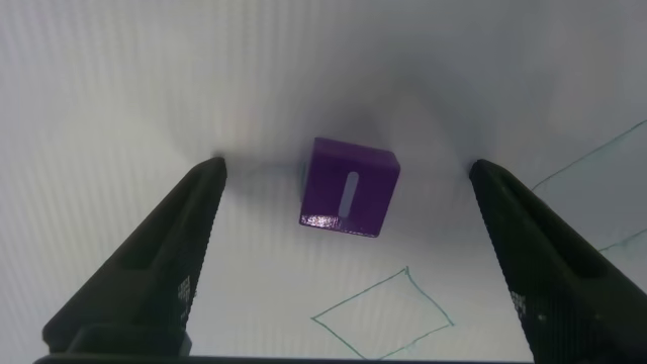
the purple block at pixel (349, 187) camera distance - 10.8 cm
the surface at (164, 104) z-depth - 11.4 cm
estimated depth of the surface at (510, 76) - 10.7 cm
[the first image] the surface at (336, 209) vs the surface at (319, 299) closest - The surface at (336, 209)
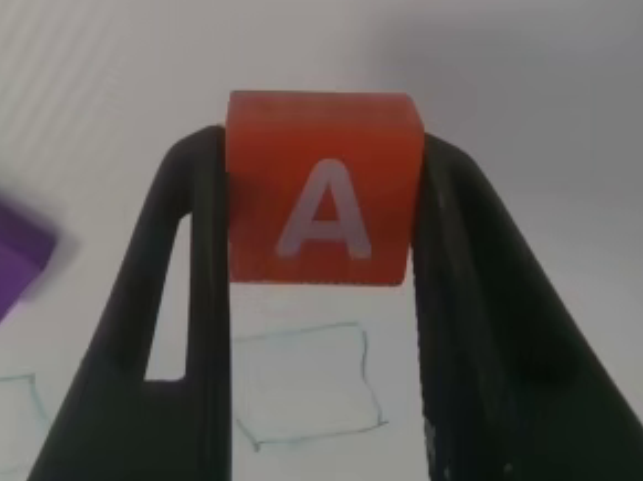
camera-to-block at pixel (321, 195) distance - 11.3 cm
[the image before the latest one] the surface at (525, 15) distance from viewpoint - 9.9 cm
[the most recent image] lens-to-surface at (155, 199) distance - 10.7 cm
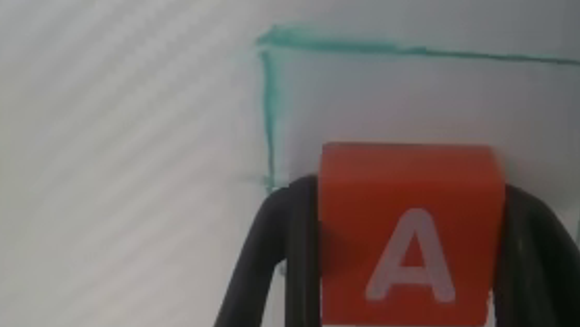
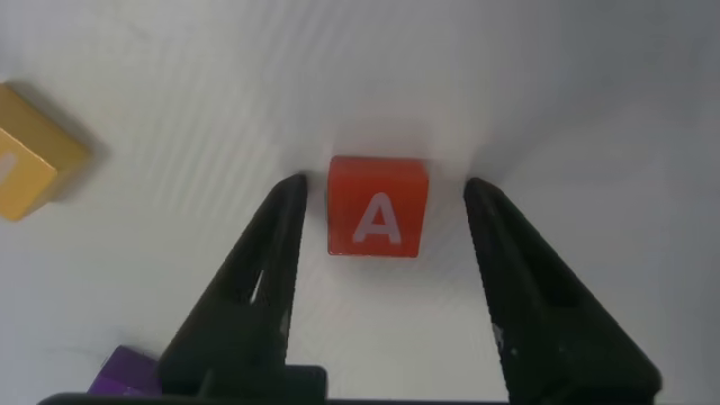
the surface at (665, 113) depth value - 11.1 cm
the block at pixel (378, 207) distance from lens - 10.9 cm
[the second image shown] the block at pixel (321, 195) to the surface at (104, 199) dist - 10.4 cm
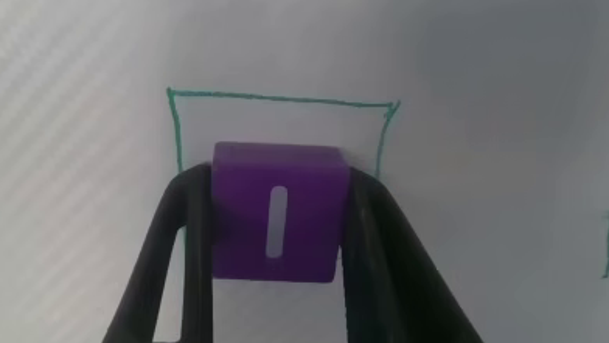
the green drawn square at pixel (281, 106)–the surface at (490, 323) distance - 8.9 cm
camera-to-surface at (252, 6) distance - 10.9 cm
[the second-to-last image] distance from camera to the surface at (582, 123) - 11.3 cm
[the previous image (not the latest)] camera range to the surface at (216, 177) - 12.2 cm
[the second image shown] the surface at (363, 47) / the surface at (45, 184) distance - 9.4 cm
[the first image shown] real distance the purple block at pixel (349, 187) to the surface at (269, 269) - 6.0 cm
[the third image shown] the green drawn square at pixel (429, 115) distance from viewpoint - 11.6 cm
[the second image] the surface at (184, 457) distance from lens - 7.1 cm
